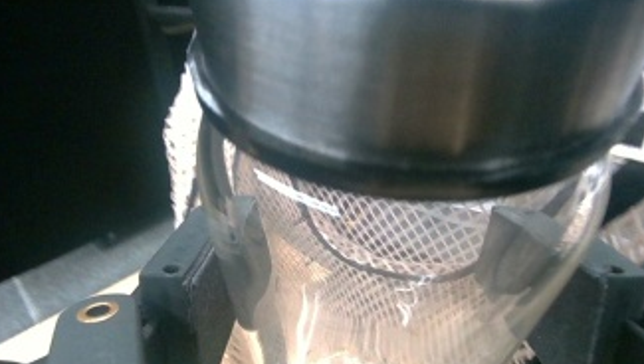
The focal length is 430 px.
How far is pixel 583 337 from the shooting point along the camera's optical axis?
72mm

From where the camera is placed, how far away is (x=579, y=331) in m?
0.073

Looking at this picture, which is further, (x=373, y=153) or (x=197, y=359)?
(x=197, y=359)

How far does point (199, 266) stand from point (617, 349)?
0.073 metres

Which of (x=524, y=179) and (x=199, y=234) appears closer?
(x=524, y=179)

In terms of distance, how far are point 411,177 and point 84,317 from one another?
5.4 cm

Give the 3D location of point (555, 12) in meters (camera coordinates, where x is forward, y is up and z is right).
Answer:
(0.039, 0.016, 0.021)

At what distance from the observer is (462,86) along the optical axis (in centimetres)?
4.2

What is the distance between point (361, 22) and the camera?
0.133ft

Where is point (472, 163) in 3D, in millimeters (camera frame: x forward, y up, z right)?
(47, 2, 17)

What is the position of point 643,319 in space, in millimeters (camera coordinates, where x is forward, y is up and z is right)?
(70, -23, 54)

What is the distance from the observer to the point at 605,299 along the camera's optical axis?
68mm

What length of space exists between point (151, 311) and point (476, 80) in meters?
0.062

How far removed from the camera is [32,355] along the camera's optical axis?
0.454 m

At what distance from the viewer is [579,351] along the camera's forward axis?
0.240ft

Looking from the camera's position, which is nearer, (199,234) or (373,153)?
(373,153)

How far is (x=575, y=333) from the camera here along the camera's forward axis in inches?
2.91

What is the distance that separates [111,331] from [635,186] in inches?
4.40

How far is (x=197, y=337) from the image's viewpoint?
0.073m
